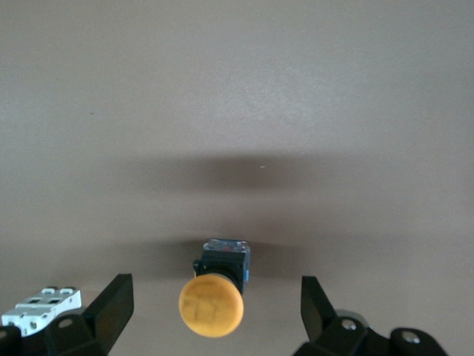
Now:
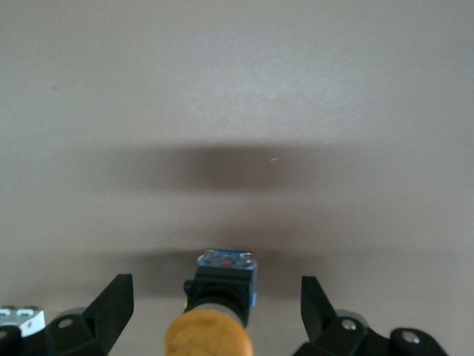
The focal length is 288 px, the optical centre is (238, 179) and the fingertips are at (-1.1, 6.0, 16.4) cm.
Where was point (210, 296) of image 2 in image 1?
[213, 269]
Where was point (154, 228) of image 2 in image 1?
[169, 222]
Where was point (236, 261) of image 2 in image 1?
[234, 247]
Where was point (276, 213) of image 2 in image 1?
[266, 209]
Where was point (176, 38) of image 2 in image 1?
[185, 74]
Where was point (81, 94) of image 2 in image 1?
[112, 118]
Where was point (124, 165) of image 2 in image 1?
[145, 173]
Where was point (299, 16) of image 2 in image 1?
[280, 57]
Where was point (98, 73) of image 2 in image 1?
[125, 102]
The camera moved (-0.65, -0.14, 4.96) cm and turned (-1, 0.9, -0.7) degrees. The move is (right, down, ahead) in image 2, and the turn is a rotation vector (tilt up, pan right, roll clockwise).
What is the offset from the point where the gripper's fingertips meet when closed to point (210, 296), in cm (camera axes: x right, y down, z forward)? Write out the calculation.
In image 1: (213, 269)
Lens distortion: small
Without the rotation = (213, 269) rotated by (1, -0.9, 0.7) degrees = (208, 263)
Parallax in y = 263 - 296 = -33 px
Pixels from centre = 263 - 179 = 84 px
Depth = (focal length × move down - pixels from centre × move ahead) / parallax = (288 × (-0.14) - 84 × 4.96) / (-33) = (-40.32 - 416.64) / (-33) = -456.96 / (-33) = 13.8 cm
Right of the camera = (x - centre x) × depth / focal length = (210 - 238) × 13.8 / 288 = -1.3 cm
Down from the camera = (y - centre y) × depth / focal length = (296 - 179) × 13.8 / 288 = 5.6 cm
From the fingertips = (right, down, depth) - fingertips = (-1.3, 5.6, 13.8) - (-1.1, 6.0, 16.4) = (-0.2, -0.4, -2.6) cm
If I closed now, would that point be between the fingertips? maybe
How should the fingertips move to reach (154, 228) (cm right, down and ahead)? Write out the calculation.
In image 1: (169, 222)
Lens distortion: small
Without the rotation = (169, 222) rotated by (1, -0.9, 0.7) degrees = (164, 216)
Parallax in y = 216 - 228 = -12 px
Pixels from centre = 216 - 179 = 37 px
Depth = (focal length × move down - pixels from centre × move ahead) / parallax = (288 × (-0.14) - 37 × 4.96) / (-12) = (-40.32 - 183.52) / (-12) = -223.84 / (-12) = 18.7 cm
Right of the camera = (x - centre x) × depth / focal length = (154 - 238) × 18.7 / 288 = -5.5 cm
Down from the camera = (y - centre y) × depth / focal length = (228 - 179) × 18.7 / 288 = 3.2 cm
From the fingertips = (right, down, depth) - fingertips = (-5.5, 3.2, 18.7) - (-1.1, 6.0, 16.4) = (-4.4, -2.8, 2.3) cm
If I closed now, would that point be between the fingertips? no
